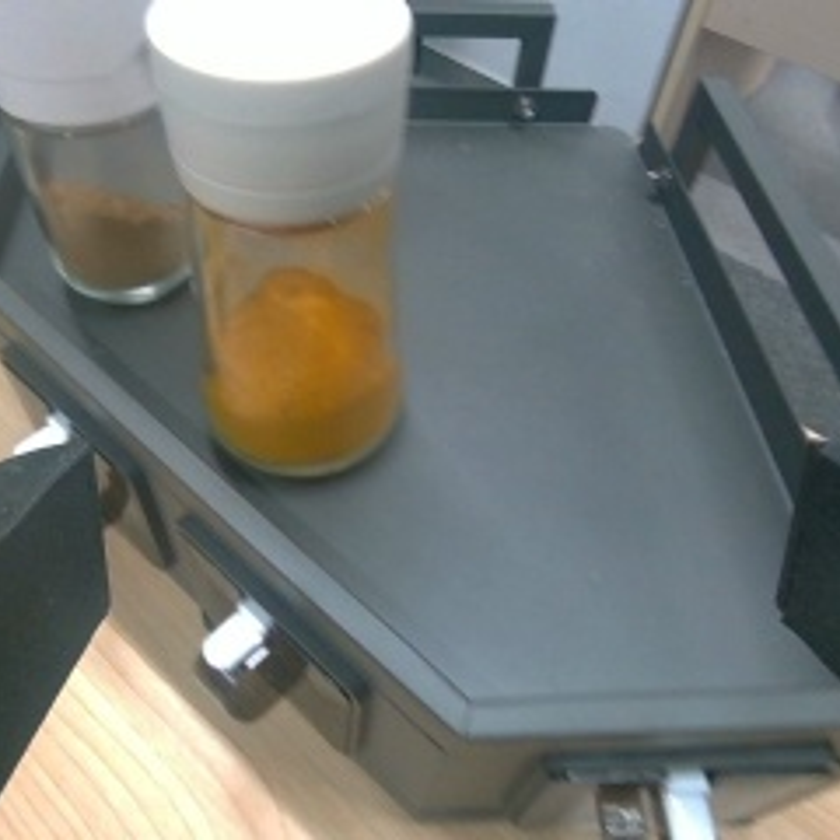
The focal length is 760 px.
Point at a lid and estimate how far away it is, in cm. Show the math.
Location: (281, 71)
Edge pixels: (166, 112), (404, 112)
Span in the image = 404 - 166 = 238 px
True span ≈ 4.8 cm
Depth = focal length · true span / span in the image = 760 · 4.8 / 238 = 15.3 cm
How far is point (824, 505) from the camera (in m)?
0.086
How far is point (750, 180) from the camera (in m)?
0.257
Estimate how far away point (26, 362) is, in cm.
26.5
